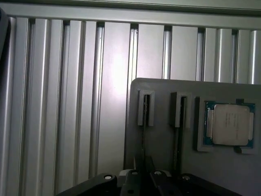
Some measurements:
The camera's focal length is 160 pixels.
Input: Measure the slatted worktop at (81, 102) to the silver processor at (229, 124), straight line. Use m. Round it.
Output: 0.16 meters
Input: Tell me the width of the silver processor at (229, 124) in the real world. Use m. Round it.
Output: 0.05 meters
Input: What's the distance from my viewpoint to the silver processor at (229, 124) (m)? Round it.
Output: 0.16 meters
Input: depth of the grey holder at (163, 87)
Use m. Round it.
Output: 0.18 meters
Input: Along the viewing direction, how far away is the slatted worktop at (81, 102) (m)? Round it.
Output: 0.19 meters
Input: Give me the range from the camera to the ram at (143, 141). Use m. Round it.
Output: 0.17 meters
